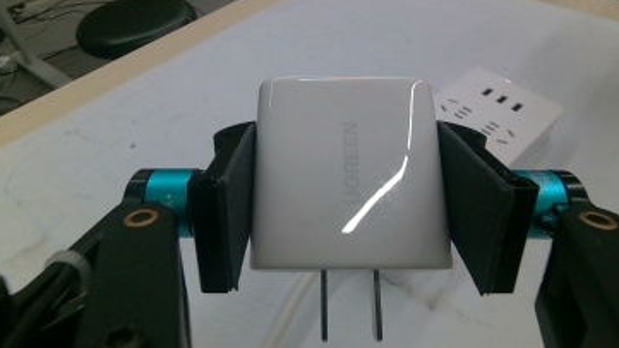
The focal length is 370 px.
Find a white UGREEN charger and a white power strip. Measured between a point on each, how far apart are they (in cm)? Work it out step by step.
White UGREEN charger: at (350, 204), depth ~ 9.7 cm
White power strip: at (482, 103), depth ~ 32.3 cm
Offset across the image ~ 14.9 cm
Depth offset = 32.3 - 9.7 = 22.6 cm
Straight-line distance = sqrt(offset across the image**2 + depth offset**2) = sqrt(14.9**2 + 22.6**2) = 27.1 cm
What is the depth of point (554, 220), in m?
0.078
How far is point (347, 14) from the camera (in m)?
0.512
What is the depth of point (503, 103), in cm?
32.3
